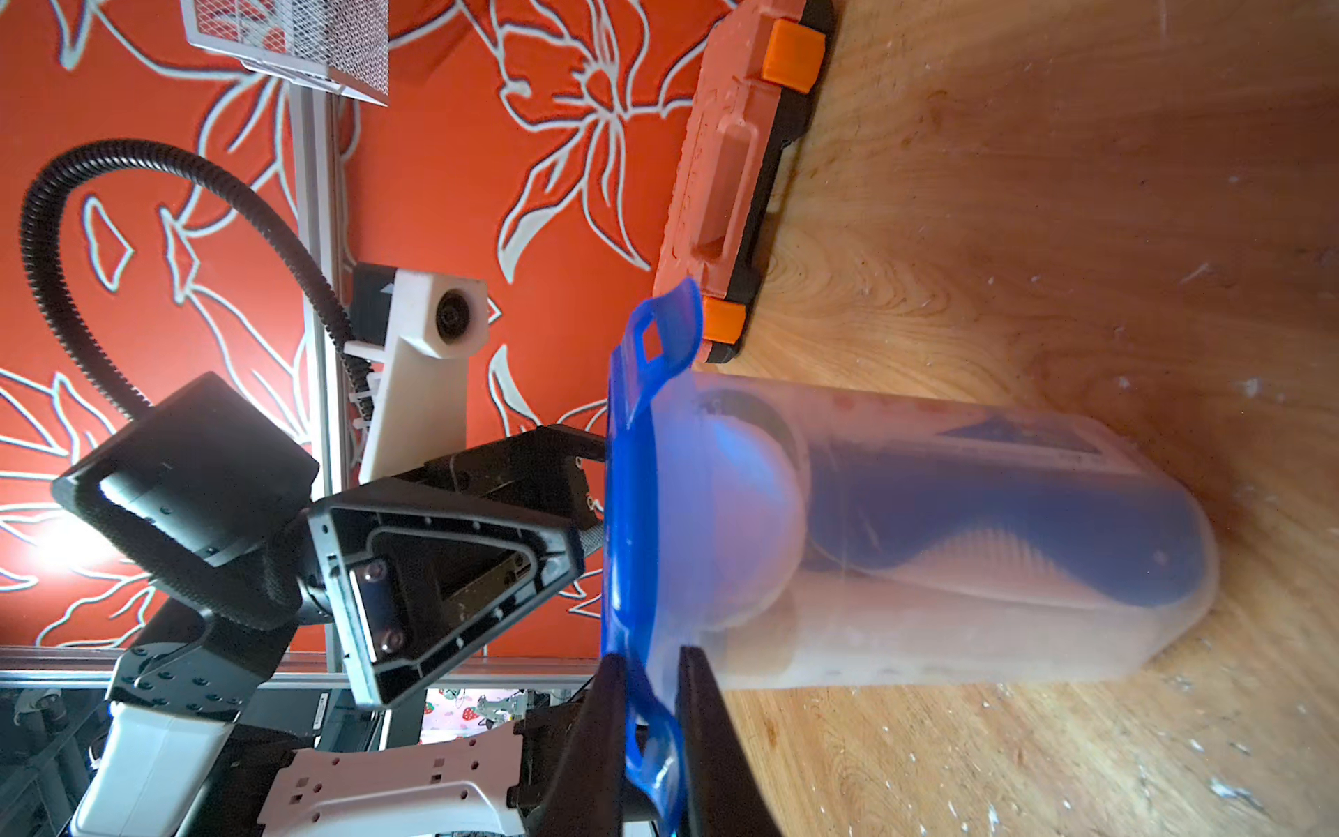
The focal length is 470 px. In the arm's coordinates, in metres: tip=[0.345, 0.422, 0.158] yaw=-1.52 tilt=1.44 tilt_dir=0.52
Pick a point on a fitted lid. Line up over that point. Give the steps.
Fitted lid: pixel (630, 507)
Going straight down, the gripper lands at: (1161, 706)
Error right in the picture ≈ 0.009 m (measured parallel to the ground, though from here the point appears left of the landing spot)
Error up in the picture ≈ 0.029 m
Picture right, in the arm's axes = (cos(yaw), sin(yaw)) = (cos(-1.52), sin(-1.52)) = (0.051, -0.999)
Picture up, in the arm's axes = (-sin(yaw), cos(yaw)) = (0.999, 0.051)
Move = error right · picture right + error up · picture up = 0.009 · (0.051, -0.999) + 0.029 · (0.999, 0.051) = (0.029, -0.008) m
Target = tip + move = (0.345, 0.422) + (0.029, -0.008) = (0.374, 0.414) m
Distance to move = √(0.029² + (-0.008)²) = 0.030 m
Already lined up (within 0.02 m)? 0.030 ≥ 0.02, so no
